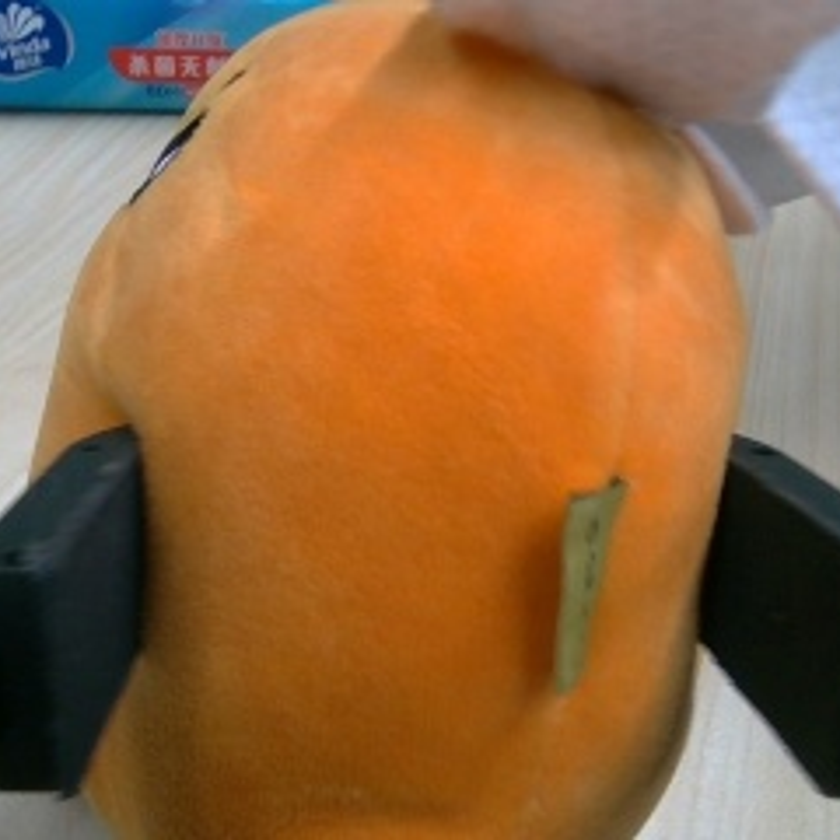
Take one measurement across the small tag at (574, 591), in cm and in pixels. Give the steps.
Physical size ≈ 2.1 cm
Edges: (553, 686), (598, 488)
Size in the image = √((598 − 553)² + (686 − 488)²) = 203 px
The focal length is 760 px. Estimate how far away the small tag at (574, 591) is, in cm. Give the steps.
Depth = focal length × physical size / size in the image = 760 × 2.1 / 203 = 7.9 cm
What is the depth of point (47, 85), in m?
0.29
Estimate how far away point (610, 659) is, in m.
0.08
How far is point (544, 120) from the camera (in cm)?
7.8
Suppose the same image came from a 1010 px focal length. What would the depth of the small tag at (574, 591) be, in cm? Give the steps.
Depth = focal length × physical size / size in the image = 1010 × 2.1 / 203 = 10.4 cm
